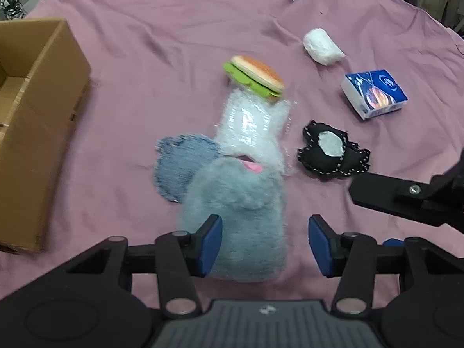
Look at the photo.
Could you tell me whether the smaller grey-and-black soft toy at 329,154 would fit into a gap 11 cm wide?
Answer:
Yes
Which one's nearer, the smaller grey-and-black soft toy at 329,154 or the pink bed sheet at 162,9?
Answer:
smaller grey-and-black soft toy
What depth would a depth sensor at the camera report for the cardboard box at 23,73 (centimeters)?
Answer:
24.9
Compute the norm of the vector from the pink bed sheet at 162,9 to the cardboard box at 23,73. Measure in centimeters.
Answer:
20.2
